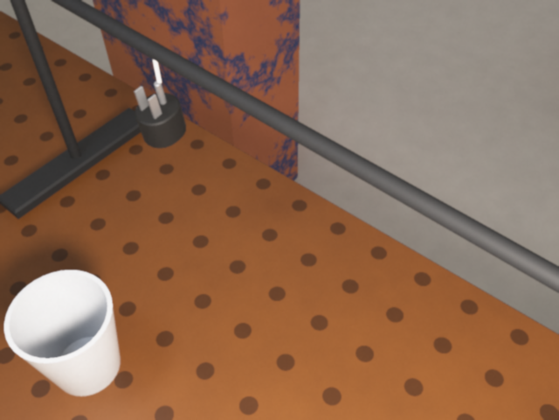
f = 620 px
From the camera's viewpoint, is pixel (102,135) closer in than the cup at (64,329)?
No.
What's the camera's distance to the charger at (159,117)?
The charger at (159,117) sits about 40.7 centimeters away.
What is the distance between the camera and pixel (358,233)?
55.0 centimeters or so.
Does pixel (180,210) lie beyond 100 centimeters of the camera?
No.
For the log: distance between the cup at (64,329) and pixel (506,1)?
Somewhere around 240.7 centimeters.
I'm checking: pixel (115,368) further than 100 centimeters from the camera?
No.
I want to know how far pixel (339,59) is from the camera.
Estimated at 221.5 centimeters.
